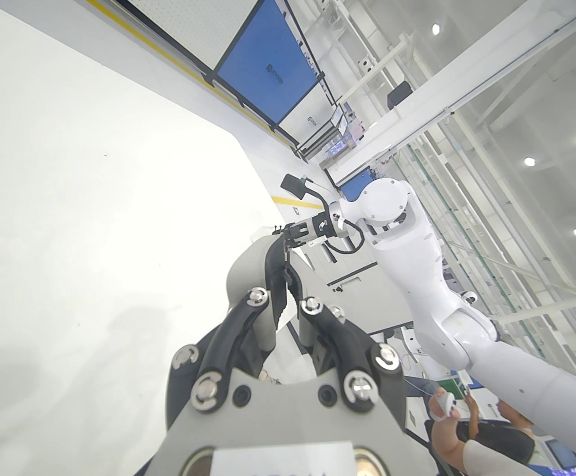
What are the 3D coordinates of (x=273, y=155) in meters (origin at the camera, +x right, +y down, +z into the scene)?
(-0.092, -1.249, 2.721)

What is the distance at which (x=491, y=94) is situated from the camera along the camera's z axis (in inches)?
99.49

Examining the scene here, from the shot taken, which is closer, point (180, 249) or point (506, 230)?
point (180, 249)

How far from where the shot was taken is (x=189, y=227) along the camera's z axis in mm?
348

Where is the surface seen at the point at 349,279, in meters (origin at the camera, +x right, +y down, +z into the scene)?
(0.377, 0.159, 1.128)

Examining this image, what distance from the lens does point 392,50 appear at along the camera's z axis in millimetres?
3030

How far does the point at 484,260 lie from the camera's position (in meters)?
3.514

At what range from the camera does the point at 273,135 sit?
311.0cm

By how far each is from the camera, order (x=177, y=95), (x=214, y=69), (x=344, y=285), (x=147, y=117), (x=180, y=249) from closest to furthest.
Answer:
1. (x=180, y=249)
2. (x=147, y=117)
3. (x=344, y=285)
4. (x=177, y=95)
5. (x=214, y=69)

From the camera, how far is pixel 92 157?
267mm

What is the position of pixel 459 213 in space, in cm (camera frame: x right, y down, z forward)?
(321.3, -65.5, 364.3)

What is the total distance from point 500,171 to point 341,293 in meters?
3.839

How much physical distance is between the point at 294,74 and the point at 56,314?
3107 mm

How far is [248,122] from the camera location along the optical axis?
2.499m

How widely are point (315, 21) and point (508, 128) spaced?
3269mm

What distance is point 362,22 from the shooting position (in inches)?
125.58

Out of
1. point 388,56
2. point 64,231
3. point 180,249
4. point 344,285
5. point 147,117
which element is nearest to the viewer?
point 64,231

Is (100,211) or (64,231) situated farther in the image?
(100,211)

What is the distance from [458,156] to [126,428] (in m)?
4.761

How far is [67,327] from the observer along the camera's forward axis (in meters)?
0.180

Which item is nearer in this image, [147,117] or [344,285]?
[147,117]

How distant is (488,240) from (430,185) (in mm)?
1358

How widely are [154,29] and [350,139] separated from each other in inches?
115.35
